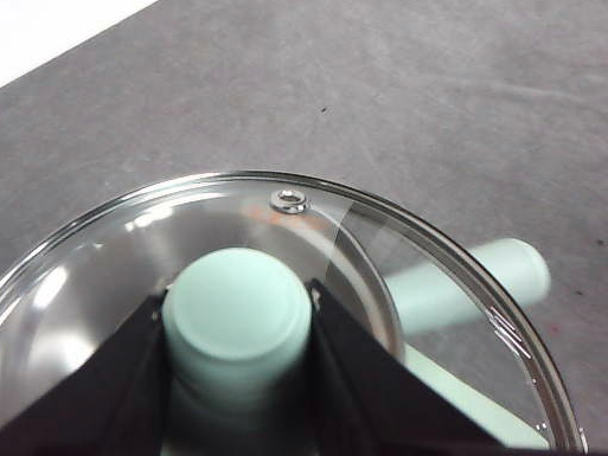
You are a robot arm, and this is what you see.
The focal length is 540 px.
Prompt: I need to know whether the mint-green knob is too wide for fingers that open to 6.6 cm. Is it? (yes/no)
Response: no

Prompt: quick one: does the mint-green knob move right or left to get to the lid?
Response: right

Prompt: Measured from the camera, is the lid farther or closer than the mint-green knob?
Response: farther

